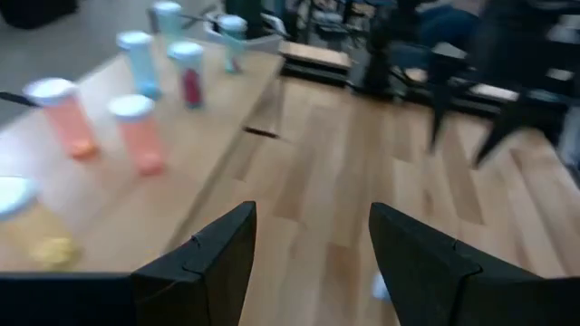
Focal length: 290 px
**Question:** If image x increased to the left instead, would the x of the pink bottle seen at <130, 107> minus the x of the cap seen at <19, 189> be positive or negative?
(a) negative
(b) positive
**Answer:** a

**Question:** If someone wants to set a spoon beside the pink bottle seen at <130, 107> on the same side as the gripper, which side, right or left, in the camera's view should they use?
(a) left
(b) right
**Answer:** b

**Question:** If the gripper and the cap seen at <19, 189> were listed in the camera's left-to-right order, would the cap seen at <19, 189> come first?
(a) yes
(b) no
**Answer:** a

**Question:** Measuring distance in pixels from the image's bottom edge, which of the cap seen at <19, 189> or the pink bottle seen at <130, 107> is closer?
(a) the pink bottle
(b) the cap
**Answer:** b

